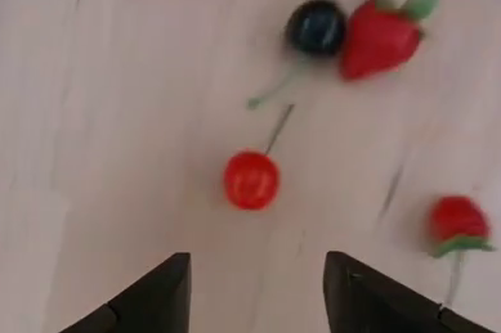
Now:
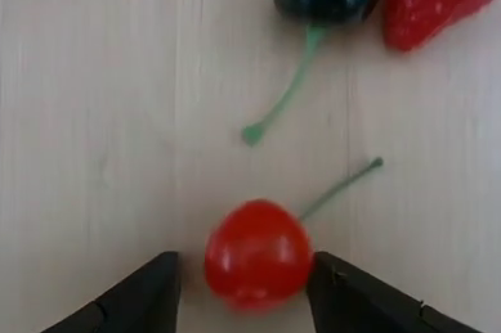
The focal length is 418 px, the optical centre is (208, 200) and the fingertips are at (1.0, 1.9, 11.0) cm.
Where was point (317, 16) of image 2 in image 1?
[307, 48]
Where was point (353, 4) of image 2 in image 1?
[324, 47]
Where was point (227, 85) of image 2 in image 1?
[247, 73]
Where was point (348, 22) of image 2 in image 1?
[321, 56]
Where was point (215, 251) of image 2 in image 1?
[230, 175]
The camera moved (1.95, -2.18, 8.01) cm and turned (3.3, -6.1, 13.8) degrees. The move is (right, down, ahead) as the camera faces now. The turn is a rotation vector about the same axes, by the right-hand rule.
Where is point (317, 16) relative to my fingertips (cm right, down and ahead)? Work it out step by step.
In image 1: (307, 48)
Lens distortion: small
With the camera's turn undone = (307, 48) rotated by (-3.3, 6.1, -13.8) degrees = (315, 46)
Parallax in y = 46 - 16 = 30 px
Pixels from centre = 46 - 200 = -154 px
Depth = (focal length * move down - pixels from centre * move ahead) / parallax = (418 * (-2.18) - (-154) * 8.01) / 30 = (-911.24 - (-1233.54)) / 30 = 322.3 / 30 = 10.7 cm
Right of the camera = (x - centre x) * depth / focal length = (317 - 208) * 10.7 / 418 = 2.8 cm
Down from the camera = (y - centre y) * depth / focal length = (16 - 200) * 10.7 / 418 = -4.7 cm
Offset = (right, down, depth) - fingertips = (2.8, -4.7, 10.7) - (1.0, 1.9, 11.0) = (1.8, -6.6, -0.3) cm
Would closing now pinch that exact spot? no
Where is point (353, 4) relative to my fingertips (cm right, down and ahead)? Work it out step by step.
In image 1: (324, 47)
Lens distortion: small
With the camera's turn undone = (324, 47) rotated by (-3.3, 6.1, -13.8) degrees = (332, 41)
Parallax in y = 41 - 4 = 37 px
Pixels from centre = 41 - 200 = -159 px
Depth = (focal length * move down - pixels from centre * move ahead) / parallax = (418 * (-2.18) - (-159) * 8.01) / 37 = (-911.24 - (-1273.59)) / 37 = 362.35 / 37 = 9.8 cm
Right of the camera = (x - centre x) * depth / focal length = (353 - 208) * 9.8 / 418 = 3.4 cm
Down from the camera = (y - centre y) * depth / focal length = (4 - 200) * 9.8 / 418 = -4.6 cm
Offset = (right, down, depth) - fingertips = (3.4, -4.6, 9.8) - (1.0, 1.9, 11.0) = (2.4, -6.5, -1.2) cm
Would closing now pinch that exact spot? no
